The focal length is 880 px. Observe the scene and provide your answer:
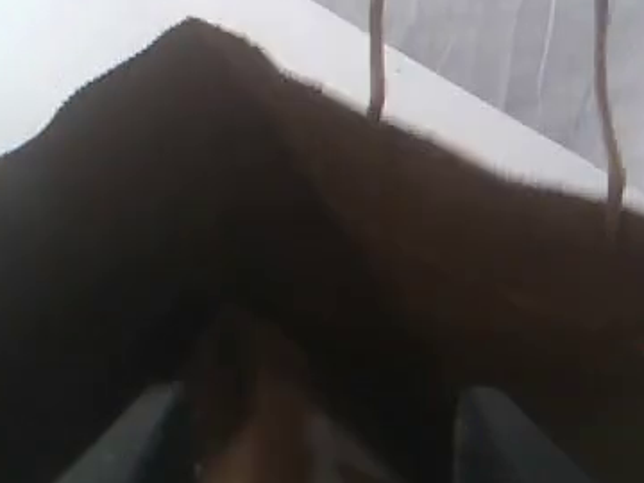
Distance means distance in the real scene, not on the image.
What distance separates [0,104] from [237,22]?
20.0 cm

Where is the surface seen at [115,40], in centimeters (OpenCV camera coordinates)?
(-16.7, -16.3, 71.1)

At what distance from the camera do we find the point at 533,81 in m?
0.762

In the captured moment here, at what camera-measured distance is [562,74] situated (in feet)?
2.407

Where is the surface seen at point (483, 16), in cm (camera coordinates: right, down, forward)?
(14.2, -19.8, 77.3)

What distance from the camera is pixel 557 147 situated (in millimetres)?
612

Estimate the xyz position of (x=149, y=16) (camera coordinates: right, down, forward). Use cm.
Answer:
(-14.5, -18.8, 73.6)

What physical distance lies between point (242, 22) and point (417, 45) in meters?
0.207

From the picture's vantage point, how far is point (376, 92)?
0.656 meters

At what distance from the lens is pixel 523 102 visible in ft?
2.560

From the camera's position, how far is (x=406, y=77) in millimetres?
673

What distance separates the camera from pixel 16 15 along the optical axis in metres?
0.739

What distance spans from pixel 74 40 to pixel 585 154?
0.437m

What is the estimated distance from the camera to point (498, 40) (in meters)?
0.774

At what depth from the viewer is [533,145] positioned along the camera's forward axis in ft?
2.012
